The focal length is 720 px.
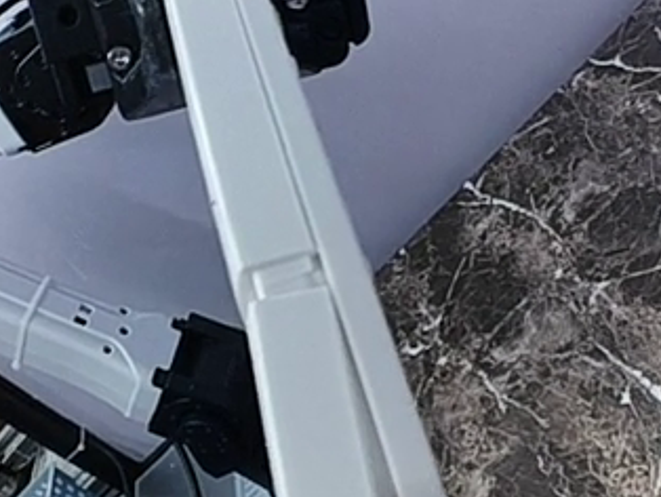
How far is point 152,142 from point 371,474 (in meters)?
0.590

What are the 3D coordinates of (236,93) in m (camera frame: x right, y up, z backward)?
(-0.012, 0.021, -0.094)

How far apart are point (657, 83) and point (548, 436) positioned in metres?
0.294

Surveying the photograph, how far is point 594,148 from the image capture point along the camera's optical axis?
0.526 m

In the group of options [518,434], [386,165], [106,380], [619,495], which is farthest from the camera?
[386,165]

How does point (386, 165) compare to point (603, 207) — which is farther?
point (386, 165)

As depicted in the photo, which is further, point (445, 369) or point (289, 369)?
point (445, 369)

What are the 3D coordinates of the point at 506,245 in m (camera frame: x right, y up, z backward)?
(0.134, 0.002, -0.539)

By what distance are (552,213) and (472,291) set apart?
8.4cm

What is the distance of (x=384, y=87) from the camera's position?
0.628 metres

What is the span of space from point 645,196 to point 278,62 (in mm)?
418

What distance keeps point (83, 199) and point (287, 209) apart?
59.7cm

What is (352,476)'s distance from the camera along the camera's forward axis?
0.072m

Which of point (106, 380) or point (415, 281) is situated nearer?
point (106, 380)

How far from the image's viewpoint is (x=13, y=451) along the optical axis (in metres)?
1.099

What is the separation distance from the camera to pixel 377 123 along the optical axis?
0.641 m

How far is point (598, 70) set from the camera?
1.914 ft

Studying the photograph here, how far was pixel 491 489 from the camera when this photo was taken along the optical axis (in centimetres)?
40.3

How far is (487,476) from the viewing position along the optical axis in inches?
16.14

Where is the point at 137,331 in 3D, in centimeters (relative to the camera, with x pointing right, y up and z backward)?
(-12.6, -5.5, -46.1)

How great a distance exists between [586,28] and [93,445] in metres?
0.659

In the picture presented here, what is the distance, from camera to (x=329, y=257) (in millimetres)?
83

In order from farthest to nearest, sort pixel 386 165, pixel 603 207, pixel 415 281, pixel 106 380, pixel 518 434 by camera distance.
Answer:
pixel 386 165 > pixel 415 281 > pixel 603 207 > pixel 106 380 > pixel 518 434
